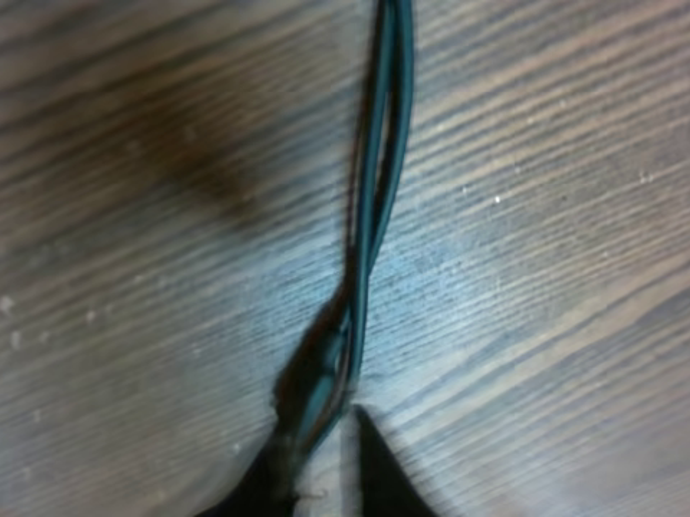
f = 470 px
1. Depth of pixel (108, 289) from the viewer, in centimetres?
Maybe 11.7 centimetres.
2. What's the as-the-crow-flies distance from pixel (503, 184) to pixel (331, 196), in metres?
About 0.046 metres, straight-line.
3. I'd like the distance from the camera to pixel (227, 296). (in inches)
Close to 4.9 inches.
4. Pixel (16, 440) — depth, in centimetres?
Pixel (16, 440) sits about 13.4 centimetres away.
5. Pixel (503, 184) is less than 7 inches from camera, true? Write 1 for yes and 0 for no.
1
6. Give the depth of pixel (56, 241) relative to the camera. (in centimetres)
Looks like 10.9 centimetres.
